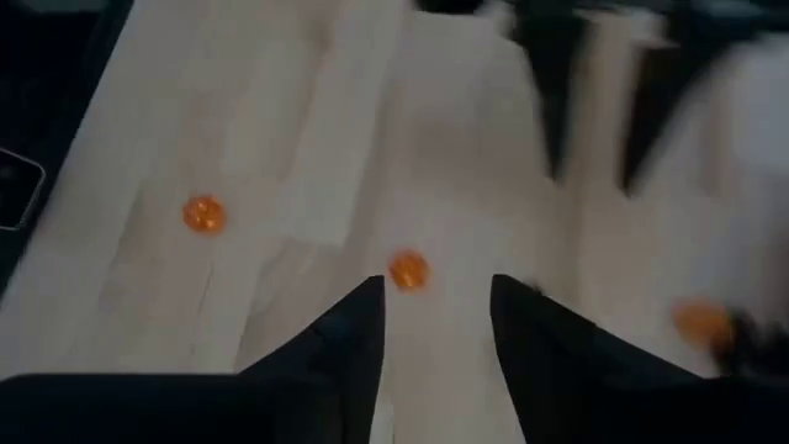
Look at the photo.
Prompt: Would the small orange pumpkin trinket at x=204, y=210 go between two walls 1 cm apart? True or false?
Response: false

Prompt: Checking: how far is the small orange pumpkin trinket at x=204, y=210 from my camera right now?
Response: about 0.248 m

